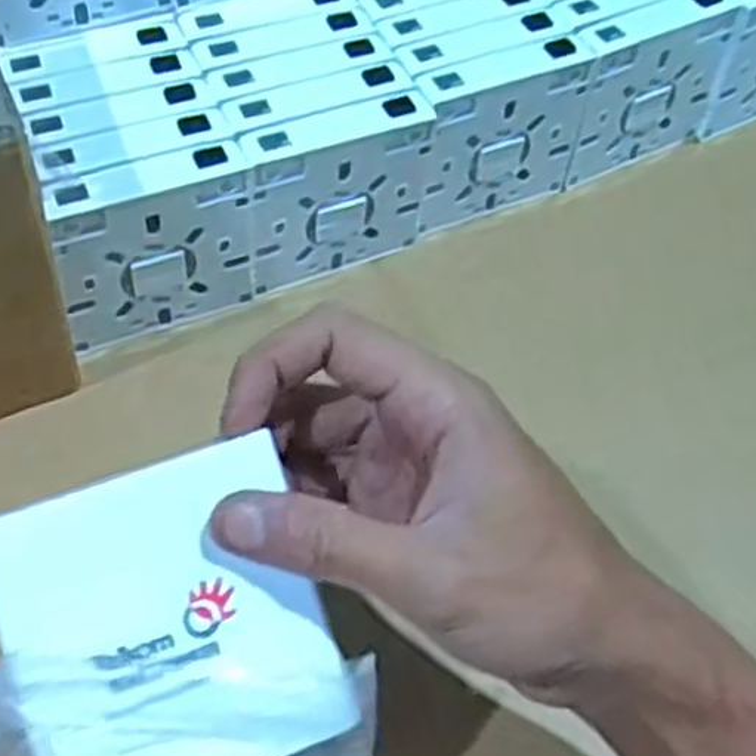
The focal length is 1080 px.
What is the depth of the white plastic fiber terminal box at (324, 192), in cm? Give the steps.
Opposite edges: (416, 91), (254, 294)
True size ≈ 11.7 cm
Size in the image = √((416 - 254)² + (294 - 91)²) = 260 px
Depth = focal length · true size / size in the image = 1080 · 11.7 / 260 = 48.6 cm
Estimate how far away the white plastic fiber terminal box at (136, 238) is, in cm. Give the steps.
Opposite edges: (55, 268), (251, 223)
True size ≈ 8.6 cm
Size in the image = √((251 - 55)² + (268 - 223)²) = 201 px
Depth = focal length · true size / size in the image = 1080 · 8.6 / 201 = 46.2 cm
